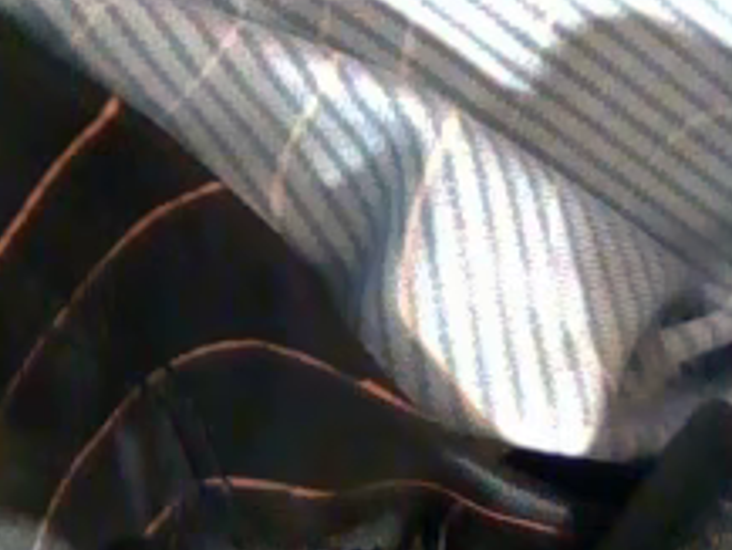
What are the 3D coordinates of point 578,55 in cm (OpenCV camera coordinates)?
(1.8, -1.9, 9.5)

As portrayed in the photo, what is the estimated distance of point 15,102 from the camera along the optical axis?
0.084m

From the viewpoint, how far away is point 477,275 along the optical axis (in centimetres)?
9.7

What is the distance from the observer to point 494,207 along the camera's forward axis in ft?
0.313

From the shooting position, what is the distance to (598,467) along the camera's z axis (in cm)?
10.5

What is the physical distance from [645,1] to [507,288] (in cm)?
2.7

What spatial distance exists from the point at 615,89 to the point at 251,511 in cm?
4.9

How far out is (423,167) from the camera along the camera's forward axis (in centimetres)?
9.2

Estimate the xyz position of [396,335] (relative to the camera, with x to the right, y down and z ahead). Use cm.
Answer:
(0.2, 0.5, 9.7)

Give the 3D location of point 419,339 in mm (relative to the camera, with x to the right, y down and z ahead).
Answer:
(5, 6, 98)

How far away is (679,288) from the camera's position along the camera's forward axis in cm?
10.5

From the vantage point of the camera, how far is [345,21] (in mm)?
90

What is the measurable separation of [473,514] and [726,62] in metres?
0.046

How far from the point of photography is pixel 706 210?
10.4 cm

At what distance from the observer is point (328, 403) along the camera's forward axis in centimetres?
9.6

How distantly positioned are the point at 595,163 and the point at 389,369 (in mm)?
26
